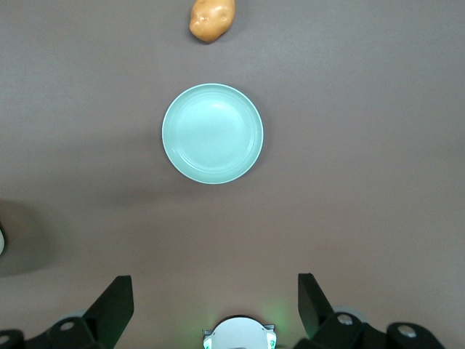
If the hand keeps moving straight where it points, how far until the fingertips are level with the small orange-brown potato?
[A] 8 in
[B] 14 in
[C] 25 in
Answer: B
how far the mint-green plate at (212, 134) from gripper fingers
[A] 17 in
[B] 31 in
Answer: A
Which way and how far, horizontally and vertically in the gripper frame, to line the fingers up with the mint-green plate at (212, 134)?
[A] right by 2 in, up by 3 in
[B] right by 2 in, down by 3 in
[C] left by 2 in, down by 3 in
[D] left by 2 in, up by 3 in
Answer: D
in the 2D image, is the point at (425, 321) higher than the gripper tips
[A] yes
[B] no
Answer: B
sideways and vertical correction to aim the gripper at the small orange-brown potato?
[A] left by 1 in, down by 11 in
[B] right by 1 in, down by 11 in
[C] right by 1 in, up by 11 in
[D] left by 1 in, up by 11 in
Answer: D
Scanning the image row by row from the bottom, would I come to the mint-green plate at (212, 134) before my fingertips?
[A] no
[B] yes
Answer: A
